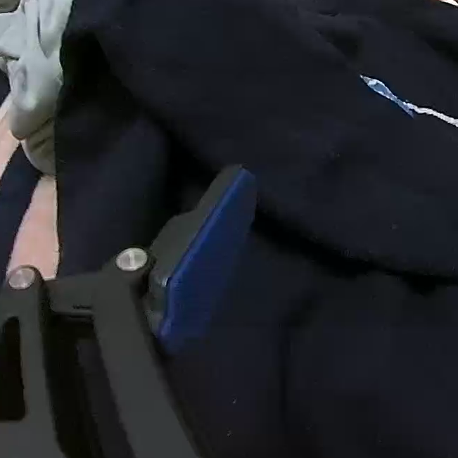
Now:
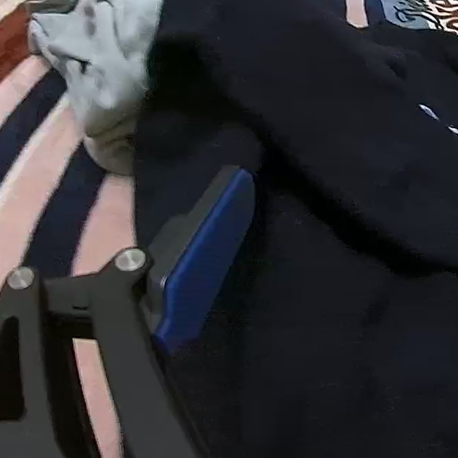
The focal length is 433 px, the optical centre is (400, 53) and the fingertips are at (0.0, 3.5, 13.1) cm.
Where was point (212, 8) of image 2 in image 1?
out of view
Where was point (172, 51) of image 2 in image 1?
[80, 45]
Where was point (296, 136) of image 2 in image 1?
[206, 126]
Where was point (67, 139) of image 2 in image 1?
[6, 142]
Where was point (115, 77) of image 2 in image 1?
[36, 76]
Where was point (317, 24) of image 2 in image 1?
[247, 3]
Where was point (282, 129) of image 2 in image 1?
[190, 120]
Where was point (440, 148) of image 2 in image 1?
[391, 127]
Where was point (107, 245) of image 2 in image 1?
[38, 247]
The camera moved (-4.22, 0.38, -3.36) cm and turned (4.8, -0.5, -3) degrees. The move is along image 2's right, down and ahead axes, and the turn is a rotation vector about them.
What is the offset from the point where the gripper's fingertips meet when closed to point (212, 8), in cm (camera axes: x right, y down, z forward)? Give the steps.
Match in image 1: out of view, so can't triangulate
Depth by eye ≈ 25.1 cm
Right of the camera ≈ -11.8 cm
Down from the camera ≈ -2.9 cm
From the fingertips = (right, down, depth) - fingertips = (-11.8, -2.9, 25.1) - (0.0, 3.5, 13.1) = (-11.8, -6.4, 12.0) cm
Between the fingers? no
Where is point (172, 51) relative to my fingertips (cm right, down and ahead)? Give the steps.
Match in image 1: (80, 45)
Lens distortion: too large to triangulate
Depth by eye ≈ 22.3 cm
Right of the camera ≈ -13.1 cm
Down from the camera ≈ -0.1 cm
From the fingertips = (right, down, depth) - fingertips = (-13.1, -0.1, 22.3) - (0.0, 3.5, 13.1) = (-13.1, -3.6, 9.2) cm
Between the fingers? no
